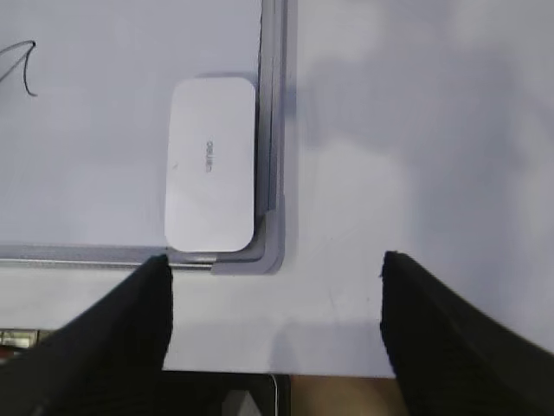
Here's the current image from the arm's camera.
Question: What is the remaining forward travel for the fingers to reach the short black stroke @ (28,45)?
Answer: Ignoring sideways offset, the short black stroke @ (28,45) is ahead of the fingertips along the approach axis by 11.5 in.

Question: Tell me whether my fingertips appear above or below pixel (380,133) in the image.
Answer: In the image, the fingertips are below pixel (380,133).

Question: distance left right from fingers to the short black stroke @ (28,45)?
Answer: Measured sideways from the fingers, the position of the short black stroke @ (28,45) is 8.1 in left.

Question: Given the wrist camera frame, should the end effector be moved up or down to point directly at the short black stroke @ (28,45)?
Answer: In image space, the end effector points at the short black stroke @ (28,45) after moving up.

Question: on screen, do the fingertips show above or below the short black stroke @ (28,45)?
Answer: In the image, the fingertips are below the short black stroke @ (28,45).

